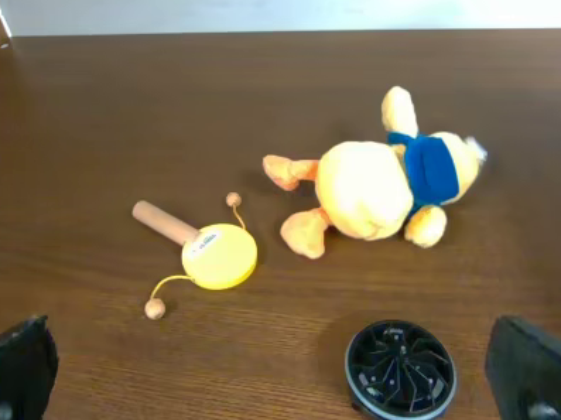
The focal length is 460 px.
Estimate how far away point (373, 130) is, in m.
0.418
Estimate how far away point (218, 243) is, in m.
0.310
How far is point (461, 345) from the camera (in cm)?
25.1
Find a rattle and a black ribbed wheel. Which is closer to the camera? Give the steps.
Rattle: at (221, 245), depth ≈ 30.9 cm
Black ribbed wheel: at (400, 368), depth ≈ 21.8 cm
Compare the depths: 21.8 < 30.9
Closer to the camera: black ribbed wheel
